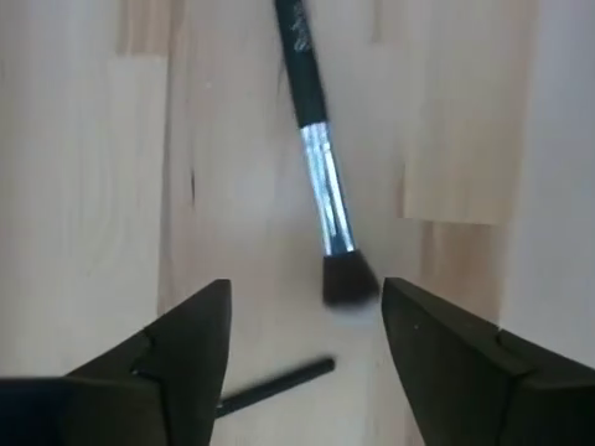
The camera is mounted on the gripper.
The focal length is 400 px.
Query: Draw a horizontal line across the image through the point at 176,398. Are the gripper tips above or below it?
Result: above
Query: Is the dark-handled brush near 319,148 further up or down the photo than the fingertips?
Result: up
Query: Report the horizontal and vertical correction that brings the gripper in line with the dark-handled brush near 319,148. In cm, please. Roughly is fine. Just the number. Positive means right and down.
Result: +1, -3
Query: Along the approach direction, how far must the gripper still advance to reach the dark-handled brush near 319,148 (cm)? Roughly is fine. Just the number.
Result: 5
